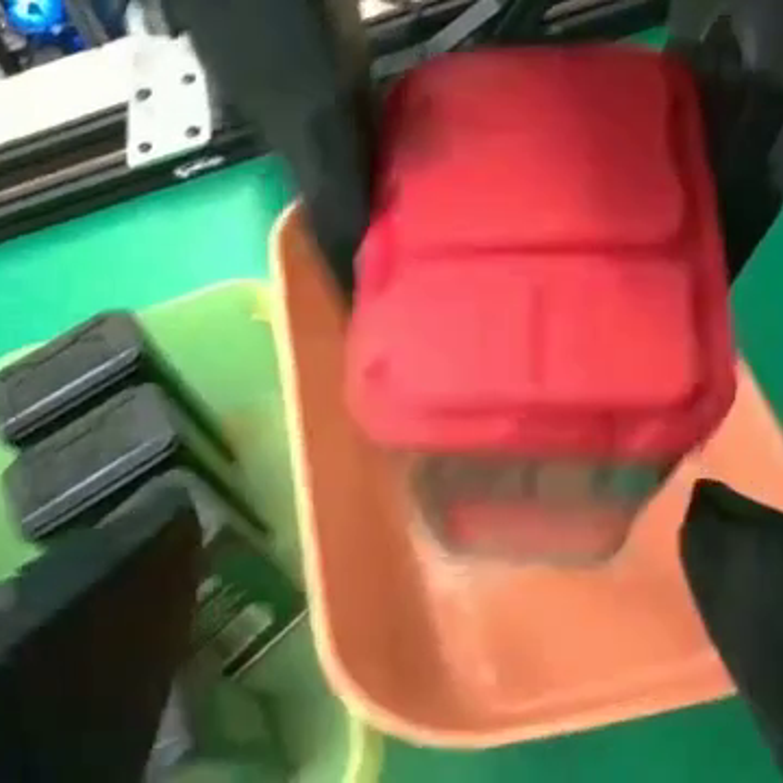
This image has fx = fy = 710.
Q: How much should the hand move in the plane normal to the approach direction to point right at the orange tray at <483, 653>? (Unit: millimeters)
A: right 27 mm / down 110 mm
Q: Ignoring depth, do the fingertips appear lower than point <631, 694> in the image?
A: no
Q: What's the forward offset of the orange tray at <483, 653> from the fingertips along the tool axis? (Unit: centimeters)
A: 10.1 cm
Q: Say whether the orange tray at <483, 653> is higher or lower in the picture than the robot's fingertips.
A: lower
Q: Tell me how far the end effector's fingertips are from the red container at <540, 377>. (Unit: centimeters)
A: 3.4 cm
